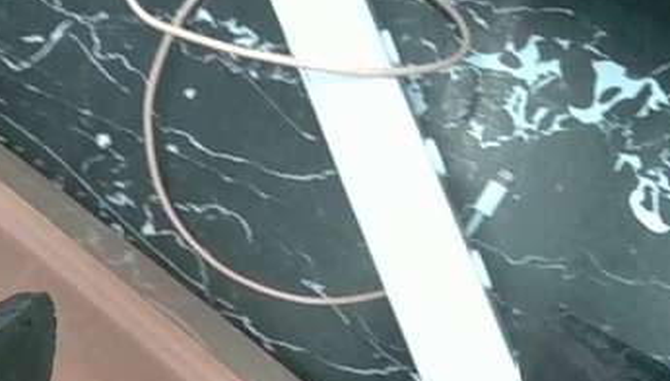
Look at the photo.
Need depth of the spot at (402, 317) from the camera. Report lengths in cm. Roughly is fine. Roughly 28 cm
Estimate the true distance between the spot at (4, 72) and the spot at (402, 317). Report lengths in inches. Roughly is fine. Roughly 10 in
